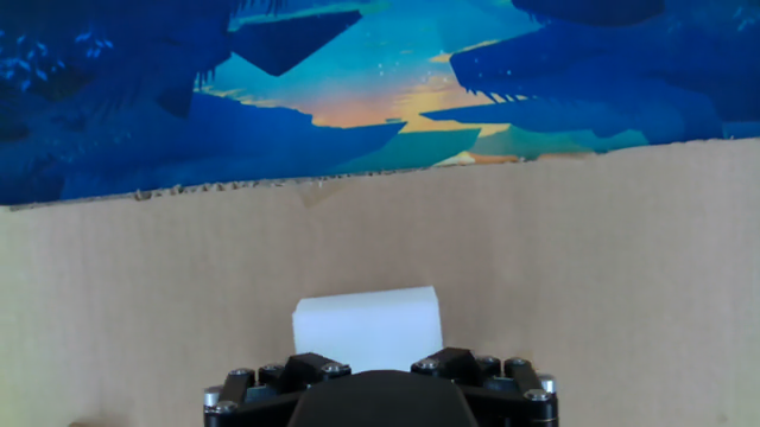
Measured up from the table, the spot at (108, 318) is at 0 cm.
